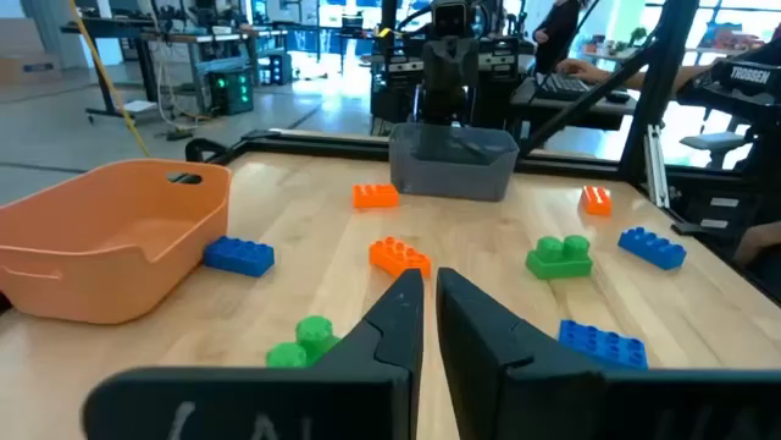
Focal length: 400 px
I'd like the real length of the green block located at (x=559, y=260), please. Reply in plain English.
around 2.6 inches
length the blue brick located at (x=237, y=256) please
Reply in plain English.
Approximately 2.8 inches.
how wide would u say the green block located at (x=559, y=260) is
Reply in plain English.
I'd estimate 1.6 inches.
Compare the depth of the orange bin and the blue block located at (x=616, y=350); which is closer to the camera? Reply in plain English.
The nearer one is the blue block.
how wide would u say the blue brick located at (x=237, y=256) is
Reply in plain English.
The blue brick located at (x=237, y=256): about 1.3 inches.
